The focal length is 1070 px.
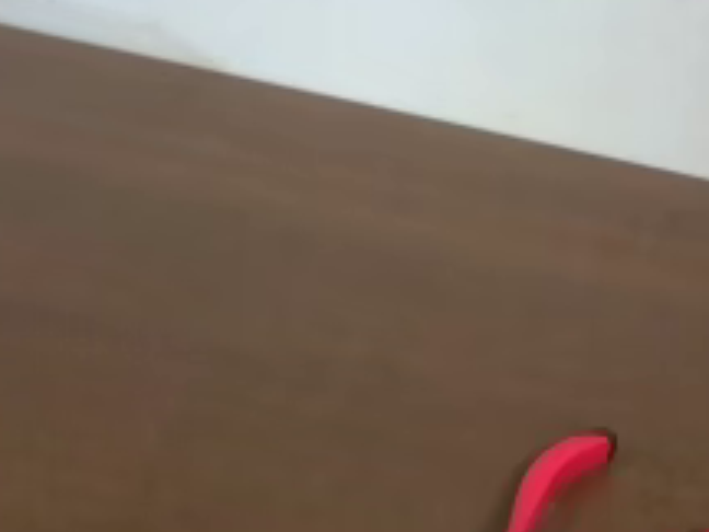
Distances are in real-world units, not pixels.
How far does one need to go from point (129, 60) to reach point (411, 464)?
37.4 centimetres

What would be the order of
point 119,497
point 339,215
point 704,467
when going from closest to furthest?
point 119,497 < point 704,467 < point 339,215

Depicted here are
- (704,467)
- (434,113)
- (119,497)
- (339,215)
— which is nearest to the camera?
(119,497)

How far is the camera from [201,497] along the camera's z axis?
0.356 meters

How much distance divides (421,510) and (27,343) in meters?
0.160

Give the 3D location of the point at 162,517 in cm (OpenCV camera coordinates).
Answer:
(-5.6, 7.7, 34.8)

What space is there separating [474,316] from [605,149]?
8.10 inches

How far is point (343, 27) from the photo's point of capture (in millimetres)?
631

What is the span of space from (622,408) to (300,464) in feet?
0.414

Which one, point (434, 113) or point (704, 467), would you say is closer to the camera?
point (704, 467)

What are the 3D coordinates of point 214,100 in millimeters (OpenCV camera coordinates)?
(-73, -92, 631)

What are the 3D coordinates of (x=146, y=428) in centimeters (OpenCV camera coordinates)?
(-6.7, 5.5, 38.3)

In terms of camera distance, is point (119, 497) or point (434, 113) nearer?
point (119, 497)

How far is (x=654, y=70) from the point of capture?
58.6 centimetres

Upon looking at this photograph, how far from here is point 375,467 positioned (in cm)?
37.2

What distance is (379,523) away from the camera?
0.348 m

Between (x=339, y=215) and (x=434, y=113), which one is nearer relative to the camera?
(x=339, y=215)

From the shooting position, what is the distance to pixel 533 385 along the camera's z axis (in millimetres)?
418

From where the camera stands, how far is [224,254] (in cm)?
48.6

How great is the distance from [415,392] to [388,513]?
67 mm

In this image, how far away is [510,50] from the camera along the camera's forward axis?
60.7 centimetres

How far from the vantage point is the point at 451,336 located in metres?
0.444

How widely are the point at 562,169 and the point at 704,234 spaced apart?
9.3 cm
